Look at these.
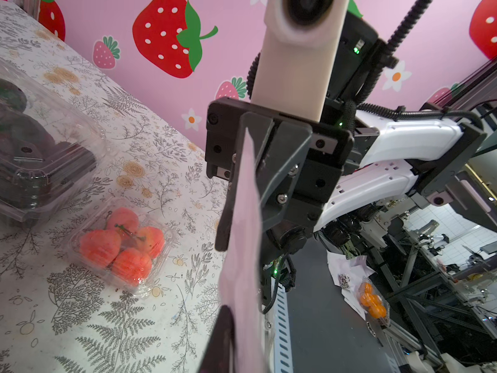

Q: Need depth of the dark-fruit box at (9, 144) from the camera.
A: Approximately 17.9 cm.
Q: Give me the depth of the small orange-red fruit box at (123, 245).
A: Approximately 22.9 cm.
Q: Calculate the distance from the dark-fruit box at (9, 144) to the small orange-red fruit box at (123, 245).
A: Approximately 13.4 cm.
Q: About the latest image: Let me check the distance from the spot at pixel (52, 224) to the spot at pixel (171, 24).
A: Approximately 50.8 cm.
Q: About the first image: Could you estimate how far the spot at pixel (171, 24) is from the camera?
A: Approximately 51.8 cm.
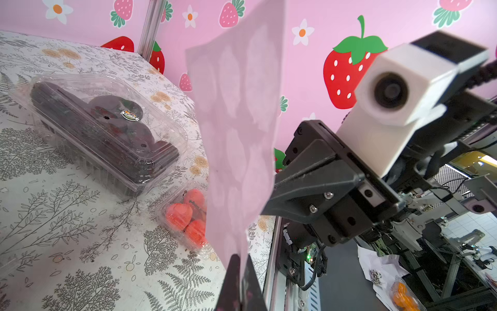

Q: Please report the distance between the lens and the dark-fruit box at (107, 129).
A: Approximately 23.7 cm.
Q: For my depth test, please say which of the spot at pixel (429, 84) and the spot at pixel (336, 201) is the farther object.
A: The spot at pixel (336, 201).
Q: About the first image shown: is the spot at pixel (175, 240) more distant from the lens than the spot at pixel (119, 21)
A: No.
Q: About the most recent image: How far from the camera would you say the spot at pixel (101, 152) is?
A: Approximately 23.1 cm.
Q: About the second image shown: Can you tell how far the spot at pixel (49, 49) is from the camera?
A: Approximately 39.9 cm.
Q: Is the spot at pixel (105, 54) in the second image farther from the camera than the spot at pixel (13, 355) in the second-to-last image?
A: Yes.
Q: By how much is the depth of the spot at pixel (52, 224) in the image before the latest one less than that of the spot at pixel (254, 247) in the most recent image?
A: 11.9 cm.
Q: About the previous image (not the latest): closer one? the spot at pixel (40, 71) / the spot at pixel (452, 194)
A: The spot at pixel (40, 71).
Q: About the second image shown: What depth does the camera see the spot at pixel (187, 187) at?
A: Approximately 35.5 cm.
